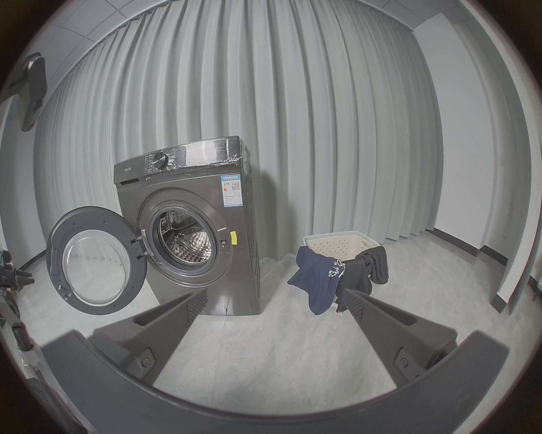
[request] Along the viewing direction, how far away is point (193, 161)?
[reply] approximately 17.6 inches
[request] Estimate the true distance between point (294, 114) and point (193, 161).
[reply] approximately 33.1 inches
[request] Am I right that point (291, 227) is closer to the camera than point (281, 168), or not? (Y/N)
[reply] N
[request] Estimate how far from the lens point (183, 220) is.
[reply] approximately 32.5 inches
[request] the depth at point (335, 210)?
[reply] approximately 46.8 inches
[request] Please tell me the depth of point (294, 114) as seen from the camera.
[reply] approximately 36.3 inches
